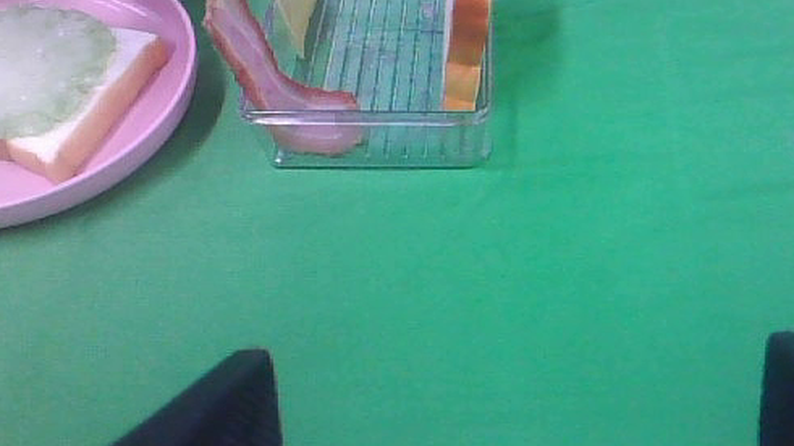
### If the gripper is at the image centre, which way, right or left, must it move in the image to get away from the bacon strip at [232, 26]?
right

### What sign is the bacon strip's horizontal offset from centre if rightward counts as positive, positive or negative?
negative

